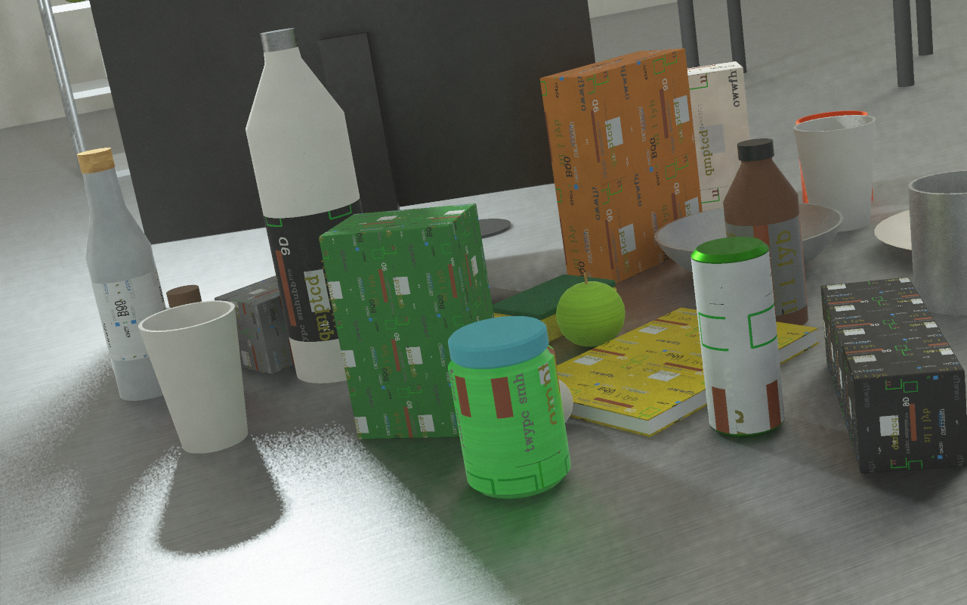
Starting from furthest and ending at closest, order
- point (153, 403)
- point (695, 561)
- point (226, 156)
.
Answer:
point (226, 156)
point (153, 403)
point (695, 561)

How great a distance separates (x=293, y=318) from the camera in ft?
3.66

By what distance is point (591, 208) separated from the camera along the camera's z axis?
1267mm

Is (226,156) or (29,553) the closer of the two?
(29,553)

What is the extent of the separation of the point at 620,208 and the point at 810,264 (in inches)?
7.83

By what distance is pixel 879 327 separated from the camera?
33.47 inches

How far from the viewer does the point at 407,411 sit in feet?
3.14

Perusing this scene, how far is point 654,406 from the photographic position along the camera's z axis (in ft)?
2.99

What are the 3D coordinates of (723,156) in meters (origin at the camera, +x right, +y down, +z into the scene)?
(0.287, -0.175, 1.483)

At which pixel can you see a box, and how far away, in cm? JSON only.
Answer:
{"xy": [894, 377], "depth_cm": 76.5}

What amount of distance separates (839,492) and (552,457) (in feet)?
0.61

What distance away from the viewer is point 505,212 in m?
1.69

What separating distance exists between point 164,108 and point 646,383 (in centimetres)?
74.0

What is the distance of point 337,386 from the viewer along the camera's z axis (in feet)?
3.63

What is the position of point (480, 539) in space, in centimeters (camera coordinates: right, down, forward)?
(-0.2, 15.0, 78.2)

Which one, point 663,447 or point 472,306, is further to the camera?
point 472,306

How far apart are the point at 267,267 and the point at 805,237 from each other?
69.2cm

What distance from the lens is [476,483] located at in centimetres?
83.7
